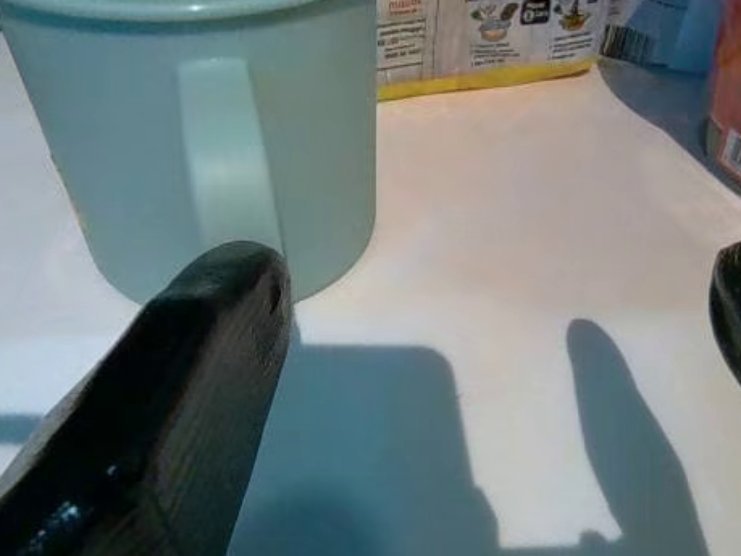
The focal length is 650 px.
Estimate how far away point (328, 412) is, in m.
0.14
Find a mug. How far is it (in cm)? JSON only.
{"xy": [181, 80], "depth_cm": 11.2}
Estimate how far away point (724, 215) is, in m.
0.20
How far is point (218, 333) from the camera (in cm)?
7.2
